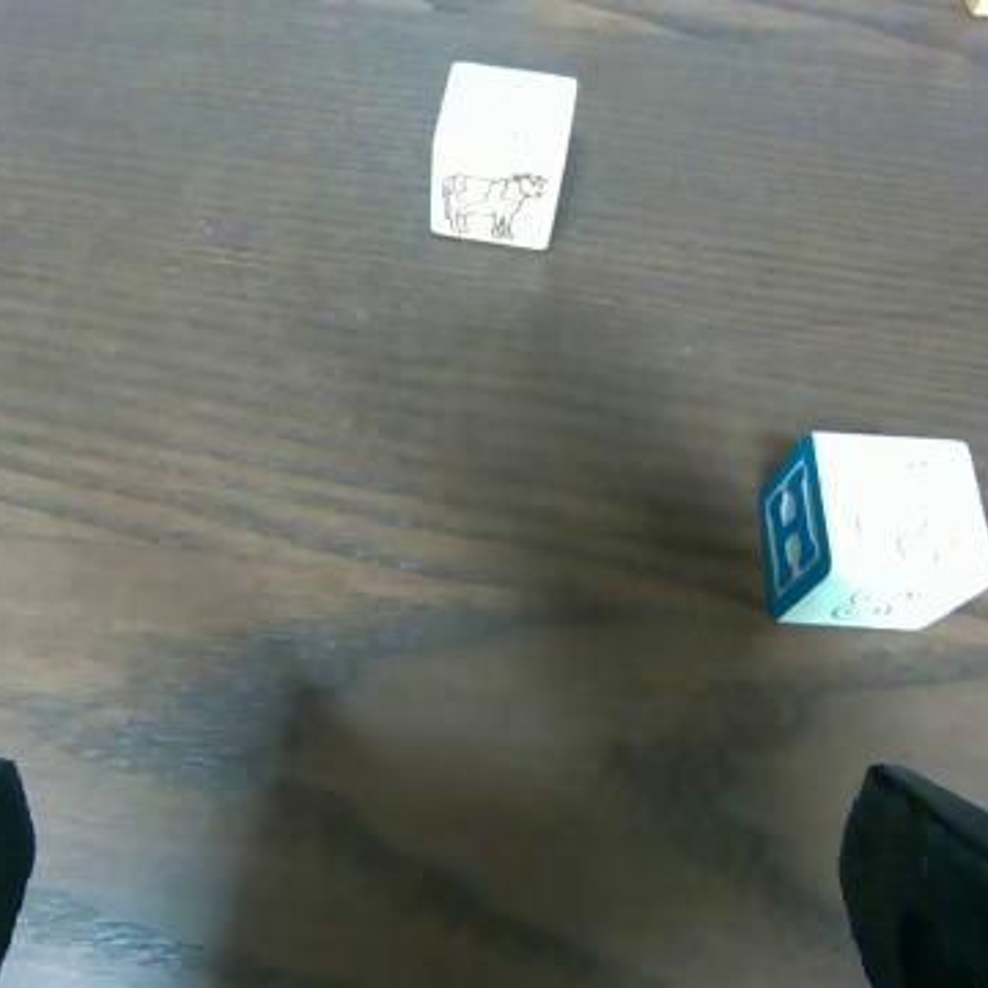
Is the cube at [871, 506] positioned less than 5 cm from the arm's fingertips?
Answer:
No
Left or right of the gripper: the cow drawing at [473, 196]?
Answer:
Relative to the gripper, the cow drawing at [473, 196] is on the right.
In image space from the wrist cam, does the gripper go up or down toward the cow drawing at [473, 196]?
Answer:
In the camera picture, the vertical way to aim at the cow drawing at [473, 196] is up.
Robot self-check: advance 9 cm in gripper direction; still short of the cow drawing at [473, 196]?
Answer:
Yes
